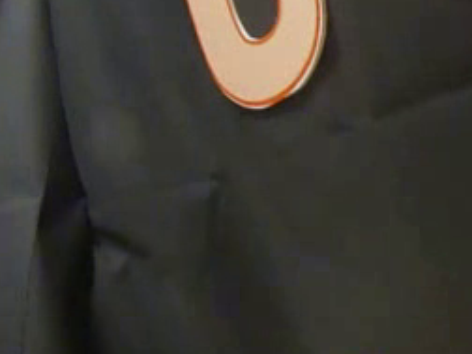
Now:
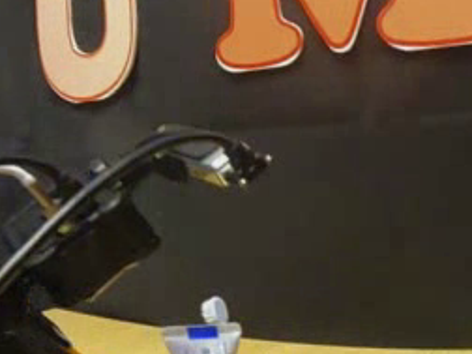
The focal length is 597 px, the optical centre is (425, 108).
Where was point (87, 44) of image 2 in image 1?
[259, 25]
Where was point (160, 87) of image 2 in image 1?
[371, 42]
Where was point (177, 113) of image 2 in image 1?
[408, 71]
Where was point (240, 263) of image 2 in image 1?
out of view
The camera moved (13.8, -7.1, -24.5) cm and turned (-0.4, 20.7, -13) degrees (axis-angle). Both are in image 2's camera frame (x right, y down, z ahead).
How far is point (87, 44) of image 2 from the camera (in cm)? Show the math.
Match in image 1: (259, 25)
Lens distortion: too large to triangulate
Estimated depth: about 78.4 cm
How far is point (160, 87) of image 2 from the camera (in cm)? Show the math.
Match in image 1: (371, 42)
Lens distortion: too large to triangulate
Estimated depth: about 73.2 cm
